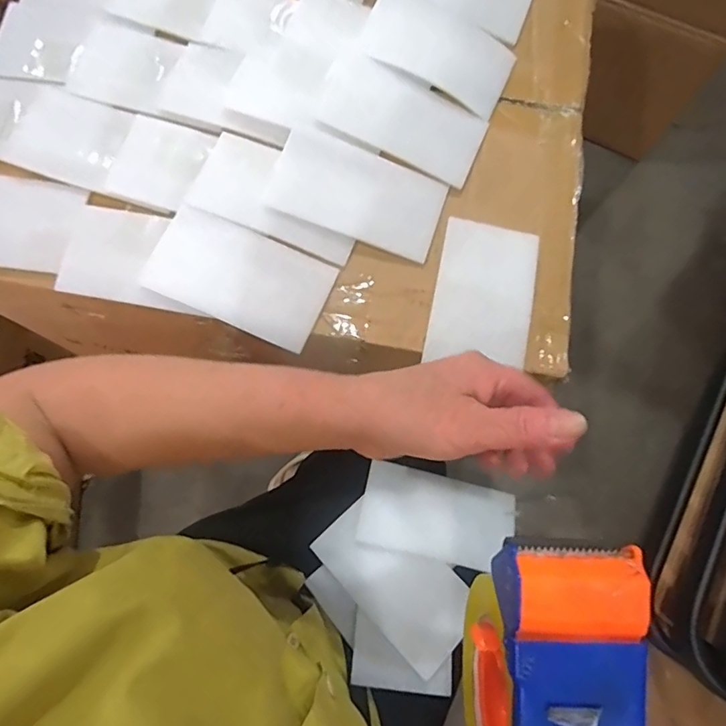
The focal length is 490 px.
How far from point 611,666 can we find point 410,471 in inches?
10.90

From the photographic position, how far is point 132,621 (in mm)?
207

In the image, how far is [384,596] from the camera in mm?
433

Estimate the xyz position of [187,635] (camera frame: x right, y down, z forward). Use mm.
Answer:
(-79, 123, 222)

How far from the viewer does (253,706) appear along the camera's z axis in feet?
0.796

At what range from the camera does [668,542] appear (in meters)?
0.749

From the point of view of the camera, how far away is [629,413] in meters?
0.962

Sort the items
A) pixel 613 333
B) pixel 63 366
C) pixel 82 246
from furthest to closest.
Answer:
pixel 613 333 > pixel 82 246 > pixel 63 366

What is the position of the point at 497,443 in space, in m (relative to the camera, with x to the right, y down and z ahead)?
(0.065, 0.038, 0.237)

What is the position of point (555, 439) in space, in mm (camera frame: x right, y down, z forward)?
(91, 36, 233)

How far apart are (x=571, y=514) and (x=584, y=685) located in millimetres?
827

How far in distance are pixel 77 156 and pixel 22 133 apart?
5.6cm

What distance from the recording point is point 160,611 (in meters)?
0.218

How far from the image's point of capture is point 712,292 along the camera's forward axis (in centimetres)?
105.0

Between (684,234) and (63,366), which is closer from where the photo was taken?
(63,366)

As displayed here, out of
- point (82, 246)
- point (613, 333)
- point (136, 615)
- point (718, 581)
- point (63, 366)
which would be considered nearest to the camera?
point (136, 615)

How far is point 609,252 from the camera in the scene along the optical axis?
3.456ft

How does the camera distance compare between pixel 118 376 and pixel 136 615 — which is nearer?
pixel 136 615

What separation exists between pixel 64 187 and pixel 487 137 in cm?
37.8

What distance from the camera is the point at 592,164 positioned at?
110.3cm

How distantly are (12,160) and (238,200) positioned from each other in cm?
20.6

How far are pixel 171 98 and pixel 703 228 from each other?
1093mm
